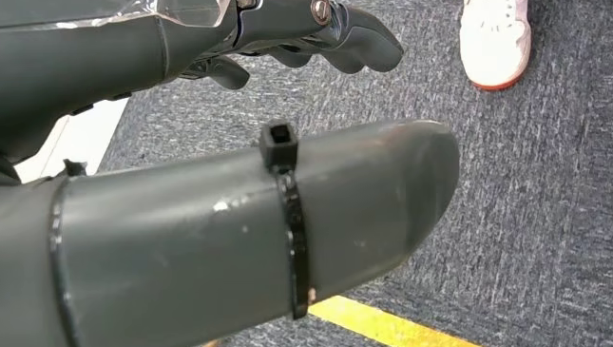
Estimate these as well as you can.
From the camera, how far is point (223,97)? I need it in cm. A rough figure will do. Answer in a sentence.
In camera coordinates, point (223,97) has a depth of 89 cm.
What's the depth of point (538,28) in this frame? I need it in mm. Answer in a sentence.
From the lens, point (538,28) is about 618 mm away.
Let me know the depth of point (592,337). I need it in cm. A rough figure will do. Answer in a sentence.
Measured from the camera, point (592,337) is 48 cm away.
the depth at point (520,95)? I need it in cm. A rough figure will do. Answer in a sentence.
From where the picture was taken, point (520,95) is about 60 cm away.
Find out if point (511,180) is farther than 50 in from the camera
No
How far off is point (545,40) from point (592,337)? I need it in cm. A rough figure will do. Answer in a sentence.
The distance from point (592,337) to point (545,40) is 40 cm.
